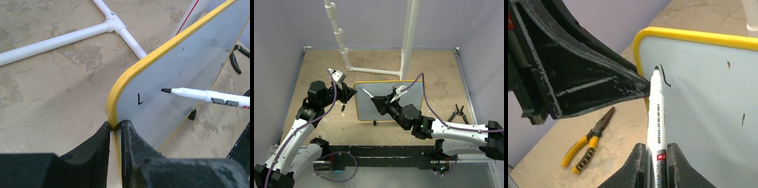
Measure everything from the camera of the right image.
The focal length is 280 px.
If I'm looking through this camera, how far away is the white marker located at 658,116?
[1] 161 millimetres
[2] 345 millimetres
[1] 161 millimetres
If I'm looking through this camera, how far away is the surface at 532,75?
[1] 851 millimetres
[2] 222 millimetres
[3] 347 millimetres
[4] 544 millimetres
[2] 222 millimetres
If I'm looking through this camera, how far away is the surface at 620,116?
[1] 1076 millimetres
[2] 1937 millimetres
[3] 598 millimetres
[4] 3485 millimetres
[3] 598 millimetres
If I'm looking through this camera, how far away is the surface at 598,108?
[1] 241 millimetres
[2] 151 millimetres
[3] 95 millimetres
[1] 241 millimetres
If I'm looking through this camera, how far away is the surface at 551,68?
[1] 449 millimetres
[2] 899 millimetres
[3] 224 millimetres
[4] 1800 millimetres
[3] 224 millimetres
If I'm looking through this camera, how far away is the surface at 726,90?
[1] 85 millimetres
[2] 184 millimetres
[2] 184 millimetres
